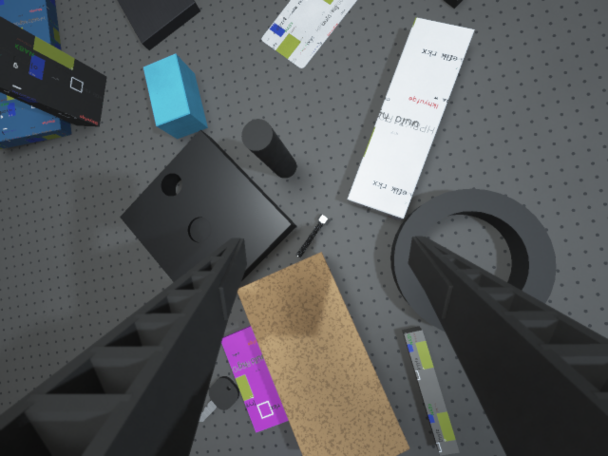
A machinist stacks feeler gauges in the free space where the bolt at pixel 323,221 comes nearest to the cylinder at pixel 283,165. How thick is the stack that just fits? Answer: about 4.5cm
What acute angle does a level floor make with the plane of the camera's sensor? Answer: about 11°
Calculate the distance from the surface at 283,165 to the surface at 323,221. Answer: about 5.8cm
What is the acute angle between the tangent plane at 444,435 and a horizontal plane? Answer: about 0°
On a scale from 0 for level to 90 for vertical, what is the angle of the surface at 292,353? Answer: about 11°
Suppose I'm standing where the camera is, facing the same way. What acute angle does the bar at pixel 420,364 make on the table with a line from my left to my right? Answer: about 75°
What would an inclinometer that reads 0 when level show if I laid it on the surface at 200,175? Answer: about 0°
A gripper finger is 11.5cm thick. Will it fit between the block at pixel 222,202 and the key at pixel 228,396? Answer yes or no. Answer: no
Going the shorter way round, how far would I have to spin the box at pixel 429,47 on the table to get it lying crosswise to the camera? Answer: about 69°
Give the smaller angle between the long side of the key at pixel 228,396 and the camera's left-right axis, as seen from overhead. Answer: about 46°
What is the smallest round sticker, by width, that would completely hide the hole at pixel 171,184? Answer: about 2.1cm
